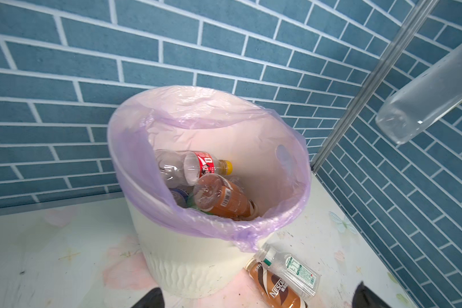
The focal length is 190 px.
lateral move to align with the white bottle @ (282, 264):
6.3 cm to the right.
up-down alignment to the brown bottle @ (284, 301), tool frame:
29.0 cm down.
approach-axis distance from the gripper tips to the brown bottle @ (284, 301):
18.9 cm.
